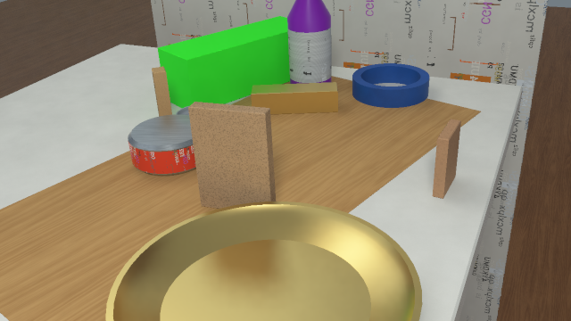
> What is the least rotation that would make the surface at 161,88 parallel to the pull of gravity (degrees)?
0°
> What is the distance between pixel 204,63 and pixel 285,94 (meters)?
0.107 meters
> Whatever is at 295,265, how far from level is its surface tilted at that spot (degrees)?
0°
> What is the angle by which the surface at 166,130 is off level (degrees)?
0°
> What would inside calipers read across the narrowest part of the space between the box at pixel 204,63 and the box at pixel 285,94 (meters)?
0.033 meters
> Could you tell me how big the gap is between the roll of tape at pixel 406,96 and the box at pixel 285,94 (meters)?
0.027 meters
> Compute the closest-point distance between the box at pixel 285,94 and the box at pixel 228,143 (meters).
0.198 meters
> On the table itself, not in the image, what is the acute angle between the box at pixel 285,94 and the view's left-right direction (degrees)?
1°
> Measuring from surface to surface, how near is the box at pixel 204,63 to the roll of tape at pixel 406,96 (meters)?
0.081 meters
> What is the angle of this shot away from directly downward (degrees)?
62°
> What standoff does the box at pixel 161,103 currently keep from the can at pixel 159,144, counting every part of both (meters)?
0.031 meters
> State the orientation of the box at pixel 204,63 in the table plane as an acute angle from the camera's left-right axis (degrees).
40°
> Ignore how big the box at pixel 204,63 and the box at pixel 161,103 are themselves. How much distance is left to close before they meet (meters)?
0.034 meters
